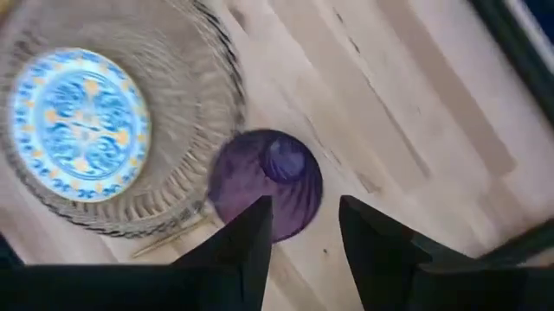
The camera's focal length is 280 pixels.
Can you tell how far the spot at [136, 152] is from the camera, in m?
0.374 meters
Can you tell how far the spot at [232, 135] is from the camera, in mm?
369 millimeters
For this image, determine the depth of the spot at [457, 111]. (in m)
0.338 meters
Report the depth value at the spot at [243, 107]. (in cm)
36.4 centimeters
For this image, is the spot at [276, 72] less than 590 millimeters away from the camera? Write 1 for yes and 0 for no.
1
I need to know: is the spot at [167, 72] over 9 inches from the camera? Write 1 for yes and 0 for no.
1
